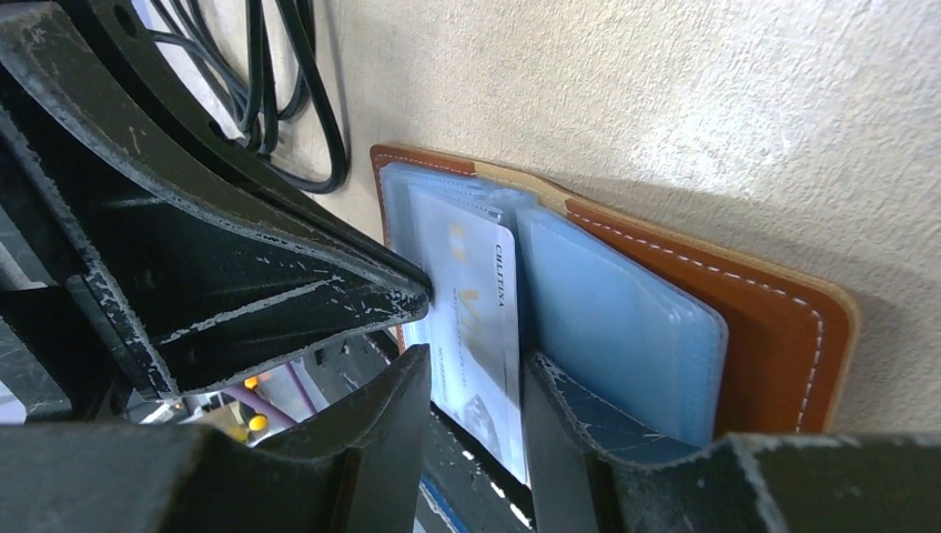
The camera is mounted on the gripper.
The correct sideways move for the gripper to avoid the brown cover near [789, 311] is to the left.
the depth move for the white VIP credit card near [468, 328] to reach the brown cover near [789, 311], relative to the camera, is closer
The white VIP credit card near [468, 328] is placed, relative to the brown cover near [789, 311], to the left in this shot.
